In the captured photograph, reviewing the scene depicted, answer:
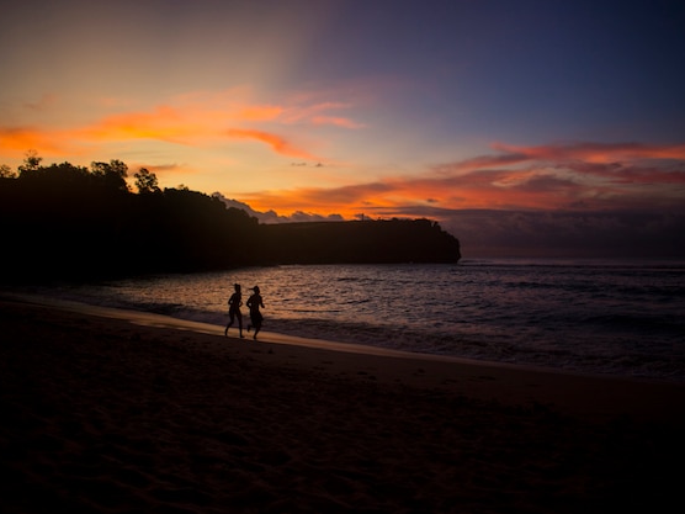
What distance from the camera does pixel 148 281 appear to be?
62.2 metres

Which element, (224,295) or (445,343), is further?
(224,295)

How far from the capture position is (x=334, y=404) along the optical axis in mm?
8096

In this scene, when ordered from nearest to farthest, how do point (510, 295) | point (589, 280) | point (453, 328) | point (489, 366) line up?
point (489, 366)
point (453, 328)
point (510, 295)
point (589, 280)

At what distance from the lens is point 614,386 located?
10985 millimetres

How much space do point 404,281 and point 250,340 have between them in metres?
51.5

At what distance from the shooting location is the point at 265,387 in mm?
8974

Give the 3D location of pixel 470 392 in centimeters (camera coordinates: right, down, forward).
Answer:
(325, 346, 989)

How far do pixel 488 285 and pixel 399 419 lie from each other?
48312mm

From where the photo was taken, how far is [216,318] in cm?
2471

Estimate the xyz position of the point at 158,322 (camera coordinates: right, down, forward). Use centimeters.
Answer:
(-973, 346, 2075)

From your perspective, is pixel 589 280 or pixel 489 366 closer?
pixel 489 366

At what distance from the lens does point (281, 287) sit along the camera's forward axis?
171 feet

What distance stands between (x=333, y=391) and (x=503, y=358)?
9.02 metres

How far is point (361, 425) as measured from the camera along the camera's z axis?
6897mm

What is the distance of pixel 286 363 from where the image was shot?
489 inches

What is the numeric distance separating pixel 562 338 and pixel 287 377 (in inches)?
605

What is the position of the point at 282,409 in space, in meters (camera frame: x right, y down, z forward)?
(-1.13, 2.91, 7.42)

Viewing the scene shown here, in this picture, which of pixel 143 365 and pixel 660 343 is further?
pixel 660 343

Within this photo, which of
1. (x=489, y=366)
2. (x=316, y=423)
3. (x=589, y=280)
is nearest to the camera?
(x=316, y=423)

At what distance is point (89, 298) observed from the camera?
32.5 m

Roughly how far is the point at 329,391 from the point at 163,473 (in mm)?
5068

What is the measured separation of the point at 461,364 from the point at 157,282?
55908 mm
